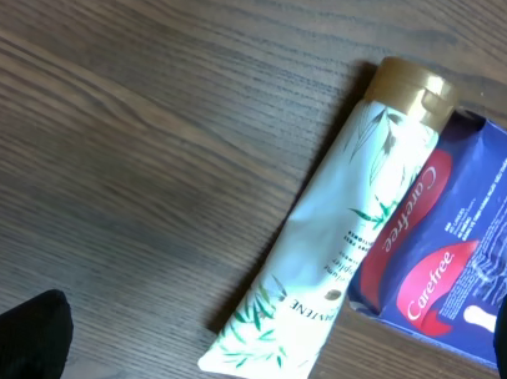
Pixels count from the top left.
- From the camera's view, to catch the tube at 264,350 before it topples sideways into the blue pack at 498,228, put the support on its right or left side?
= right
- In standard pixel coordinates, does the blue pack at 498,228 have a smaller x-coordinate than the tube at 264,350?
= no
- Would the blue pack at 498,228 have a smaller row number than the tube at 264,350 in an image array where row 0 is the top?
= yes
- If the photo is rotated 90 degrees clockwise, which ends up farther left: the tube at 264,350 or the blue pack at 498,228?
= the tube
